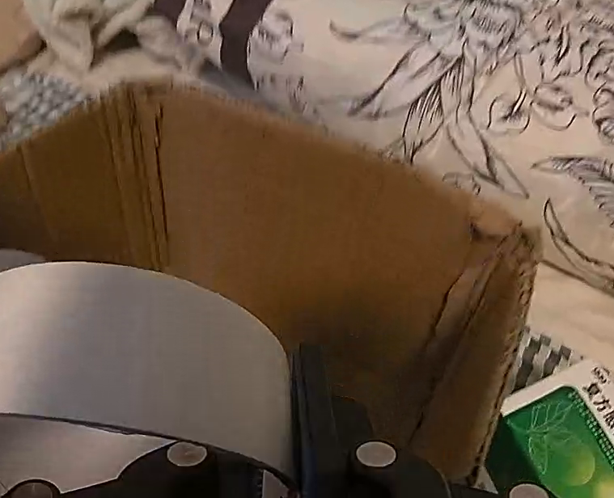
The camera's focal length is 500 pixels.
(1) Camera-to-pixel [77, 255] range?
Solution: It's about 10.5 inches away.
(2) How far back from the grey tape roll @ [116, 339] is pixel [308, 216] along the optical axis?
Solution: 6.7 inches farther.
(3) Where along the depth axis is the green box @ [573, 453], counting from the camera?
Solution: 7.9 inches, roughly.
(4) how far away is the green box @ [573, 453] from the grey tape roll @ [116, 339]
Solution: 8.6 inches or so.
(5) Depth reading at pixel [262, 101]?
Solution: Around 18.8 inches.
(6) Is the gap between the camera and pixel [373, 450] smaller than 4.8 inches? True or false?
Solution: true
